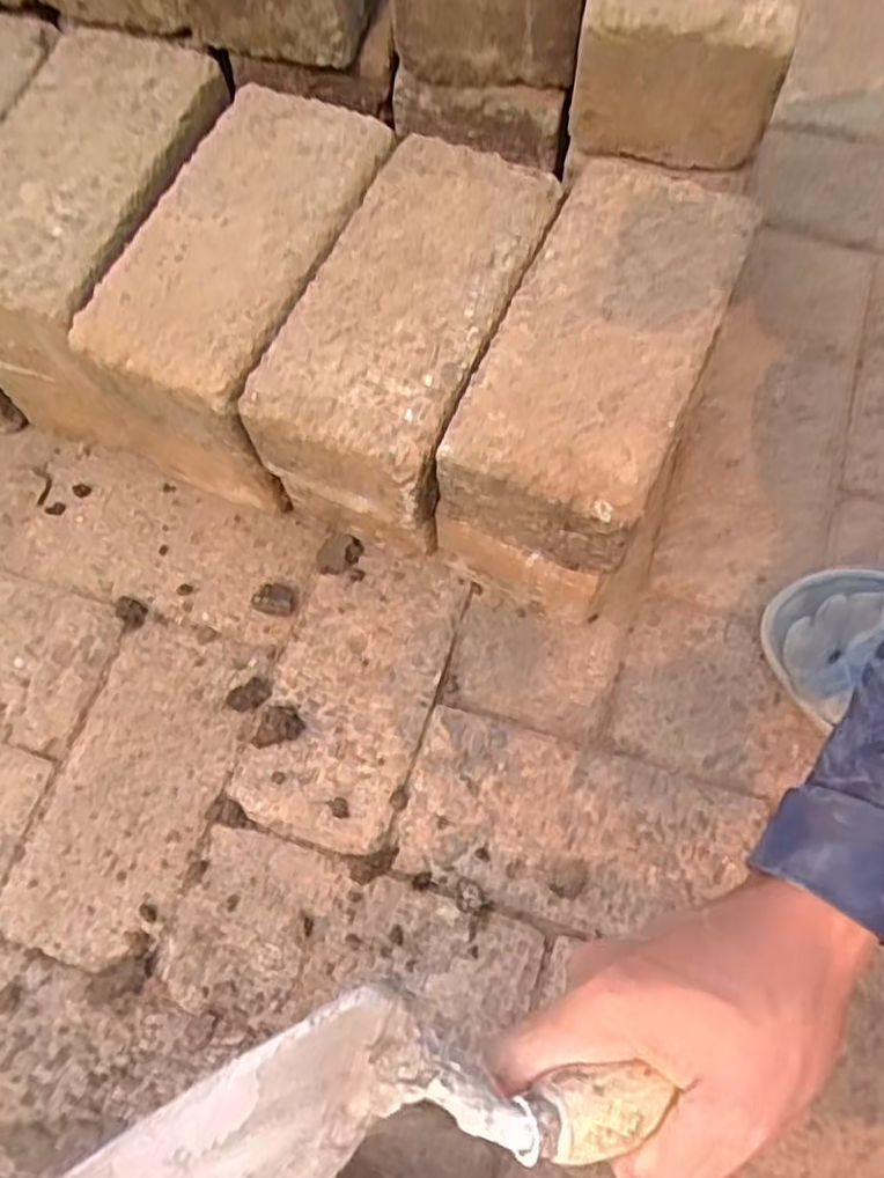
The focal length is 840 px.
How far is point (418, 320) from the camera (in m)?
0.442
